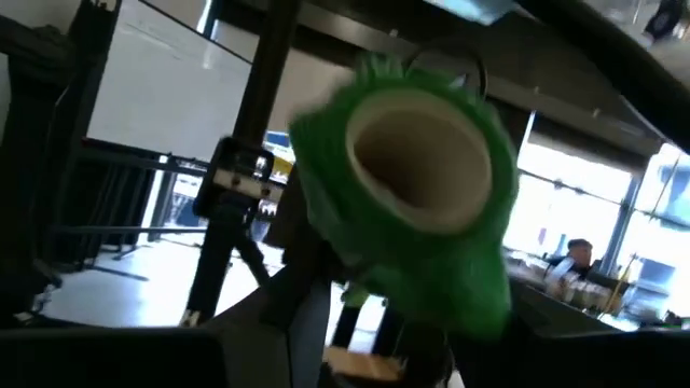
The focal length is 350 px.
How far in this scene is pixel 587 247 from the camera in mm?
3126

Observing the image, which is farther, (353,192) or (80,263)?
(80,263)

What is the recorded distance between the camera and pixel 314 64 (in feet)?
10.645

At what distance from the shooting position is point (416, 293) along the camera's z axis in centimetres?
6.2

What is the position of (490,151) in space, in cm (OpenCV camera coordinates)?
(2.6, -0.8, 6.5)

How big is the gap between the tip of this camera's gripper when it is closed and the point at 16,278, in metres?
0.566

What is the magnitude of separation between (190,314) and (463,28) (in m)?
3.610

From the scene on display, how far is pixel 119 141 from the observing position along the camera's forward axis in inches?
88.39

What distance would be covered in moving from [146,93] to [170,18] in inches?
20.55

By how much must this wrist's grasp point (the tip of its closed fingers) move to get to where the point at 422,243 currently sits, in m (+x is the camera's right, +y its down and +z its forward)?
(0.001, -0.010, -0.049)

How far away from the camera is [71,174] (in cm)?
214.1

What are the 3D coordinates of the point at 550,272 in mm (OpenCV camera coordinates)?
(1277, 498, 2233)

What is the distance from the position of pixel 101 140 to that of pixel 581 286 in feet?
10.314

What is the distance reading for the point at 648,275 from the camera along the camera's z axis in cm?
344.9

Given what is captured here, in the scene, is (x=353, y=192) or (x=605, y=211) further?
(x=605, y=211)

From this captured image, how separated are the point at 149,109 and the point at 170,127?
0.202 metres

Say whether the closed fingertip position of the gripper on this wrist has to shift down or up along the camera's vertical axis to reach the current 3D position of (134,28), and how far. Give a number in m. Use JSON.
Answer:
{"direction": "up", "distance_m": 1.042}

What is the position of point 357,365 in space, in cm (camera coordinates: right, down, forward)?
(1.0, 32.0, 65.1)

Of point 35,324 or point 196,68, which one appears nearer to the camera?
point 35,324

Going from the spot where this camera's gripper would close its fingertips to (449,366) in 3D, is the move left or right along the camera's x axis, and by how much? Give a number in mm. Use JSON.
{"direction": "right", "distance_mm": 143}

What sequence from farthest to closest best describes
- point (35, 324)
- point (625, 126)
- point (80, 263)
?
point (625, 126)
point (80, 263)
point (35, 324)

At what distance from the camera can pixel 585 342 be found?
4.6 centimetres

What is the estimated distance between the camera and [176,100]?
8.150 ft

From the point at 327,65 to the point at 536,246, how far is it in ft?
9.127

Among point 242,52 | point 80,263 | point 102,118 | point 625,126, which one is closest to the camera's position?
point 102,118

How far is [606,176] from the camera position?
3571 mm

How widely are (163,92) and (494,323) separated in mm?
2773
